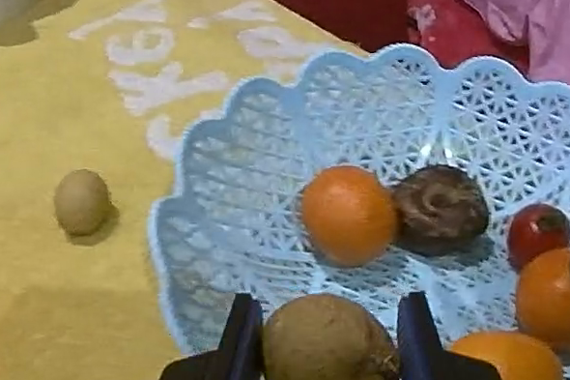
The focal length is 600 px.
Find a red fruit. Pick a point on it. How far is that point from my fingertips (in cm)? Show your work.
Where the fingertips would meet: at (328, 314), depth ≈ 13.1 cm
Red fruit: at (541, 229), depth ≈ 23.3 cm
Ahead = object depth - fingertip depth = 23.3 - 13.1 = 10.2 cm
Right of the fingertips ≈ 8.7 cm
Down from the fingertips ≈ -0.6 cm
Distance = √(ahead² + right² + down²) = √(10.2² + 8.7² + (-0.6)²) = 13.4 cm
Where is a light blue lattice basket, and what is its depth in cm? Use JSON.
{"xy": [391, 111], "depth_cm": 27.9}
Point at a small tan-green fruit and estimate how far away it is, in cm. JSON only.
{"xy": [332, 365], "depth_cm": 10.9}
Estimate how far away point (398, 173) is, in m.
0.278
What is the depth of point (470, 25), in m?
1.234
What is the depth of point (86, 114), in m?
0.308
